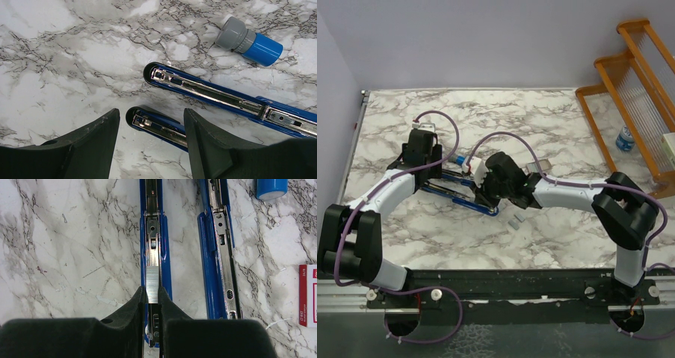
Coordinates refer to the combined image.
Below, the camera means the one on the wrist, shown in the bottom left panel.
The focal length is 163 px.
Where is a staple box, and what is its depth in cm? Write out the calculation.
Location: (308, 294)
Edge pixels: (308, 264), (308, 327)
Span in the image = 327 - 264 = 63 px
Physical span ≈ 6.8 cm
Depth = focal length · physical span / span in the image = 163 · 6.8 / 63 = 17.6 cm
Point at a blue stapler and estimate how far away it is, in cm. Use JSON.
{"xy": [211, 253], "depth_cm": 17.5}
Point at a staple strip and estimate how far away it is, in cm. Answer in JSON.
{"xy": [152, 285], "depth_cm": 14.9}
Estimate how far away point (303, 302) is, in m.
0.18
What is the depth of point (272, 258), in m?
0.18
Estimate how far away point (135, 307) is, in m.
0.09
